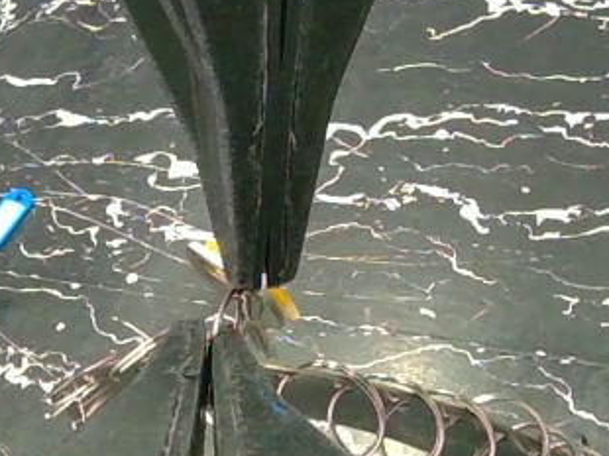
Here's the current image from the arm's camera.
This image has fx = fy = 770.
Q1. How far away from the viewer does point (531, 215) sit?
[a] 40.4 centimetres
[b] 28.1 centimetres
A1. [a] 40.4 centimetres

Q2. Figure out whether point (517, 413) or point (405, 28) is nearer the camera.
[a] point (517, 413)
[b] point (405, 28)
A2. [a] point (517, 413)

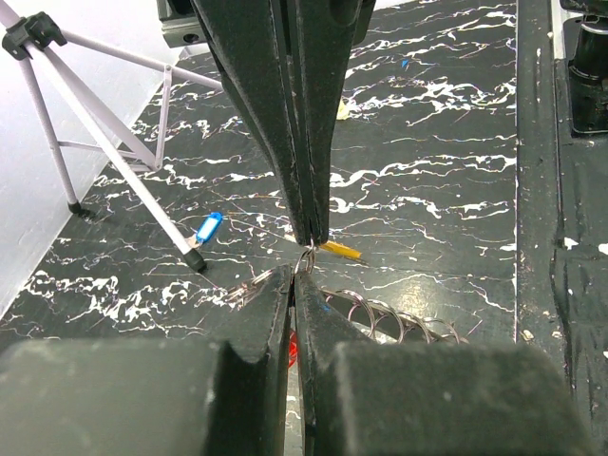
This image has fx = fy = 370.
Q3. How far away from the viewer does point (143, 274) sit?
[a] 51.0 centimetres
[b] 223.3 centimetres
[c] 467.0 centimetres
[d] 106.8 centimetres
A3. [a] 51.0 centimetres

Q4. Figure out whether point (167, 53) or point (47, 310) is nearer the camera.
[a] point (167, 53)
[b] point (47, 310)
A4. [b] point (47, 310)

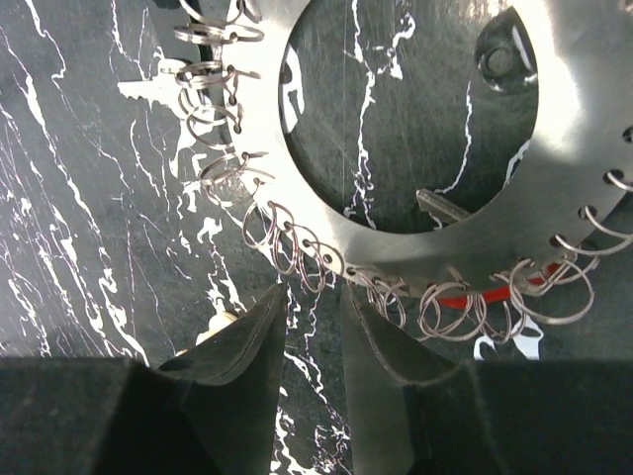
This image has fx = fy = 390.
Q5. How far away from the viewer does point (68, 127) sit?
[a] 43.7 centimetres
[b] 22.1 centimetres
[c] 170.3 centimetres
[d] 86.3 centimetres
A5. [b] 22.1 centimetres

Q6. Figure out whether point (78, 215) or point (346, 280) is nearer the camera.
[a] point (78, 215)
[b] point (346, 280)
A6. [b] point (346, 280)

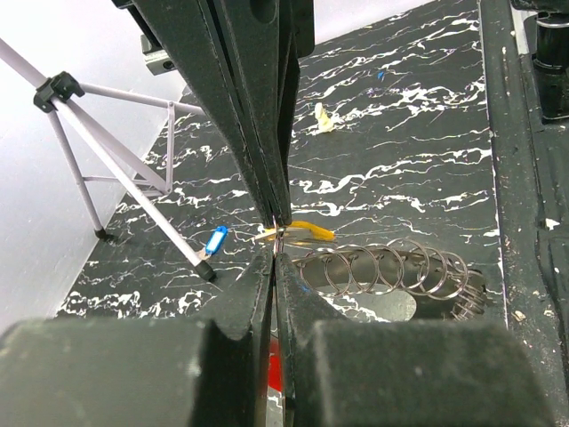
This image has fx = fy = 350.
Q7. How far away from the viewer does point (52, 79) sit?
[a] 45.3 centimetres
[b] 147.1 centimetres
[c] 25.2 centimetres
[d] 81.6 centimetres
A7. [a] 45.3 centimetres

Q8. Figure out whether point (291, 312) or point (539, 108) is nearer the camera.
[a] point (539, 108)
[b] point (291, 312)
A8. [b] point (291, 312)

